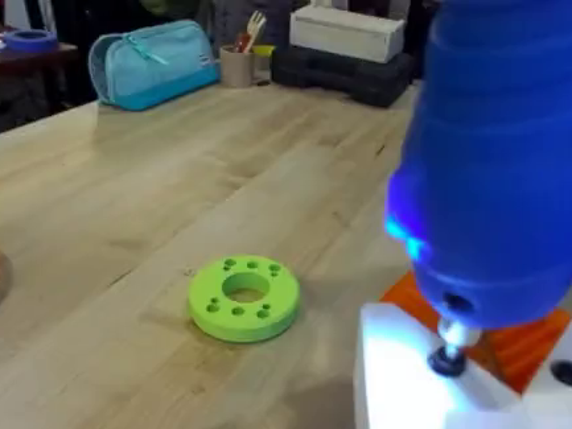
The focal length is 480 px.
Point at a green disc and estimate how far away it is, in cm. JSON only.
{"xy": [243, 322], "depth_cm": 35.7}
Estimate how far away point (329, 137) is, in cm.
70.2
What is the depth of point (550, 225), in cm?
10.5
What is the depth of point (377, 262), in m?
0.469
